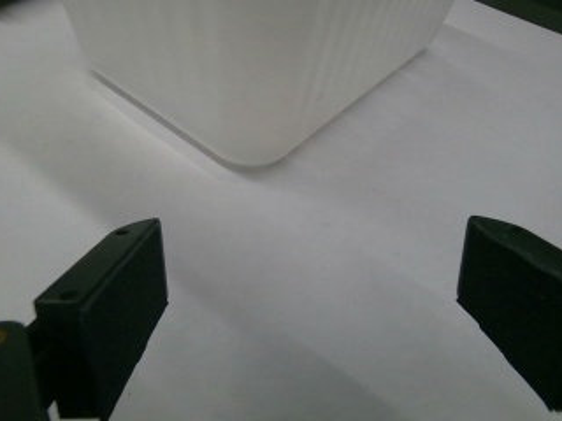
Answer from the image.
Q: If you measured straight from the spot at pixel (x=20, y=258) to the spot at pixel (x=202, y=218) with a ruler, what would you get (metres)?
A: approximately 0.066m
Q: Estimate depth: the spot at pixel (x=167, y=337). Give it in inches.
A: approximately 4.9in
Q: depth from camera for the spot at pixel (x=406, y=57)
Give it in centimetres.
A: approximately 24.6cm
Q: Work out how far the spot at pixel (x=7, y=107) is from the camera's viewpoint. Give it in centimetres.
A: approximately 17.9cm
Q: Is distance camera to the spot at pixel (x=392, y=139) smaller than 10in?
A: yes
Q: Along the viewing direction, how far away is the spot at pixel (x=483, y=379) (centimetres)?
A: approximately 13.2cm
